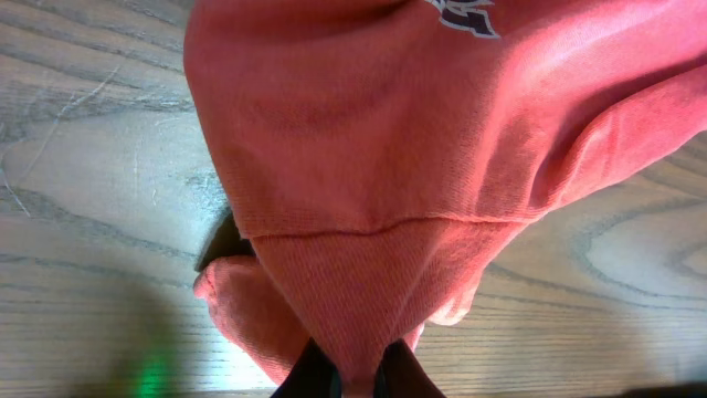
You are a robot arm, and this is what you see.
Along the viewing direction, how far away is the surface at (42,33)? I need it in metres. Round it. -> About 0.11 metres
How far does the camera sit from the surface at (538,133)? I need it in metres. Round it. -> About 0.16 metres
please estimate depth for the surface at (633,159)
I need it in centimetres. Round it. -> About 19 centimetres
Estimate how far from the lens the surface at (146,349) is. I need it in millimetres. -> About 179 millimetres
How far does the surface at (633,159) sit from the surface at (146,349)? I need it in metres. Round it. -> About 0.27 metres
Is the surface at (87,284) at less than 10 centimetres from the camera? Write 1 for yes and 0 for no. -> 0
